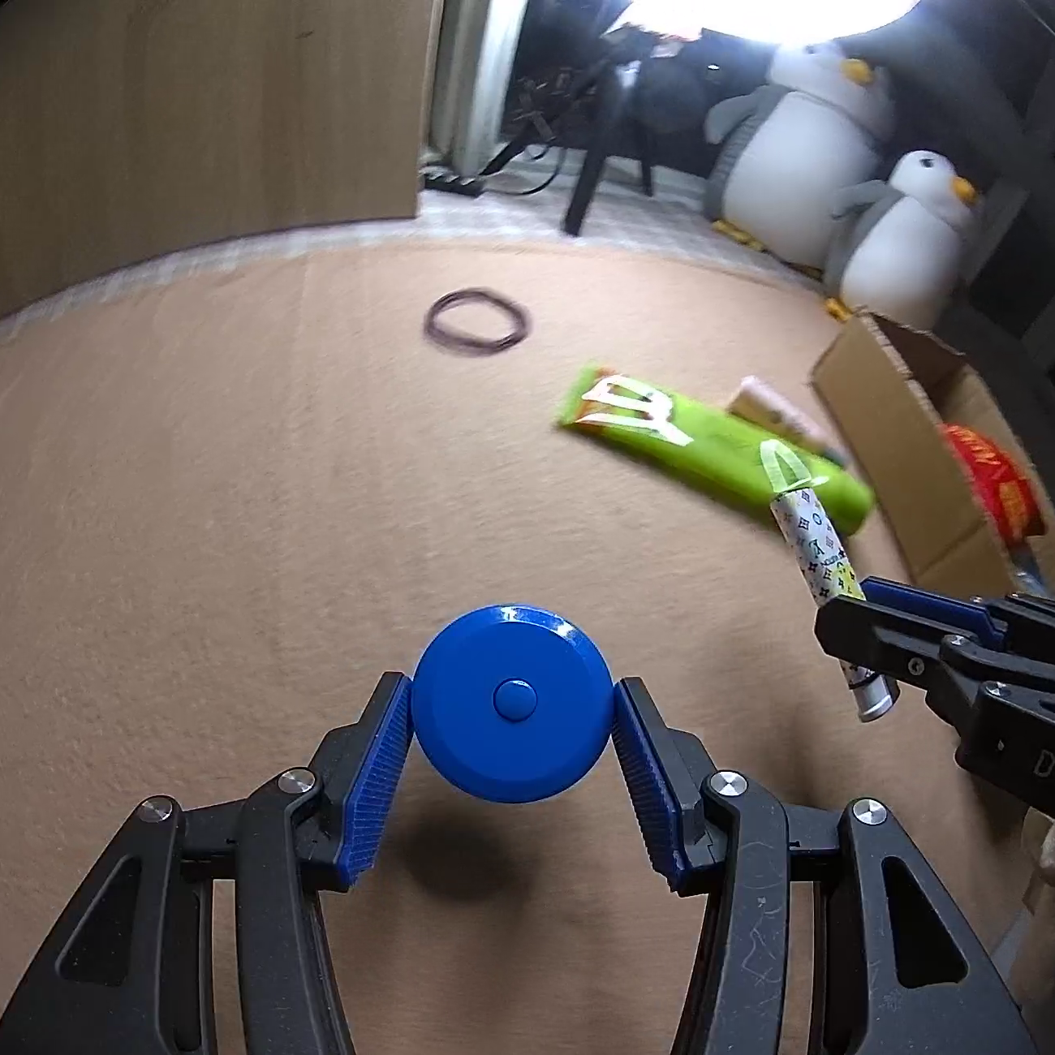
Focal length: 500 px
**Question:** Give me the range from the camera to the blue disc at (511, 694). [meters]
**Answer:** 0.11 meters or so.

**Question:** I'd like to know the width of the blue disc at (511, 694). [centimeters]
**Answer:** 5 centimeters wide.

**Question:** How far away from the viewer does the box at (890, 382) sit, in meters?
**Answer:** Somewhere near 0.21 meters.

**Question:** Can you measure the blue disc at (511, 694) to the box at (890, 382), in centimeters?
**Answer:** 27 centimeters or so.

